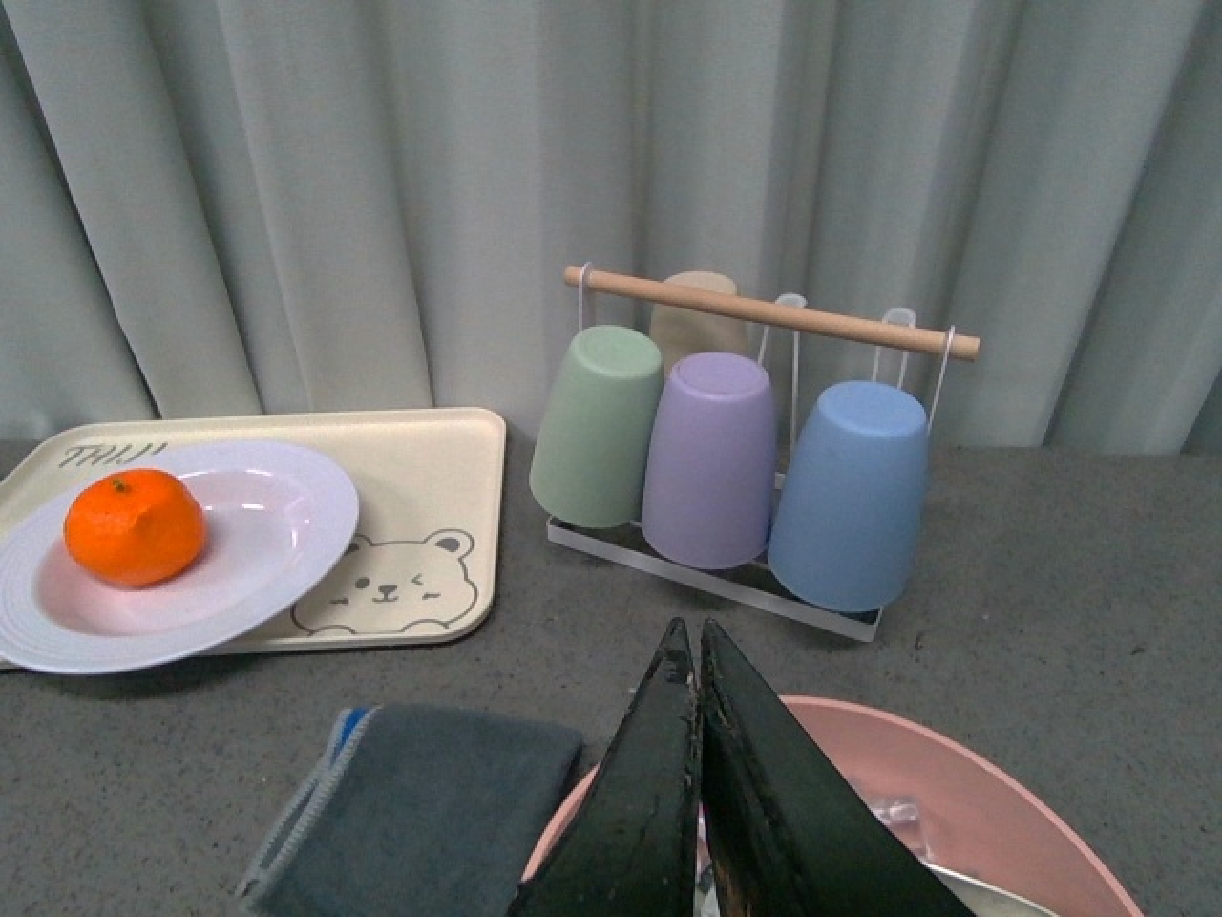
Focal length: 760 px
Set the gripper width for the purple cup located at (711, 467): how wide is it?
7.0 cm.
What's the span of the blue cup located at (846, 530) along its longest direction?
12.1 cm.
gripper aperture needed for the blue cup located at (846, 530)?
6.8 cm.
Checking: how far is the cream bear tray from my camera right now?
51.7 cm.
